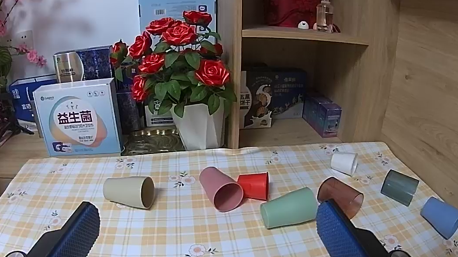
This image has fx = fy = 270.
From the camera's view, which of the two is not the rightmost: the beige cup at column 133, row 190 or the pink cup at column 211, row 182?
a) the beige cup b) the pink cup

a)

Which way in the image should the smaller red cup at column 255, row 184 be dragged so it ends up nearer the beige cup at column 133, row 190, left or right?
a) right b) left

b)

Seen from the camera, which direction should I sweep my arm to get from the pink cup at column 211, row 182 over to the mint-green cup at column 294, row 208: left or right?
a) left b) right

b)

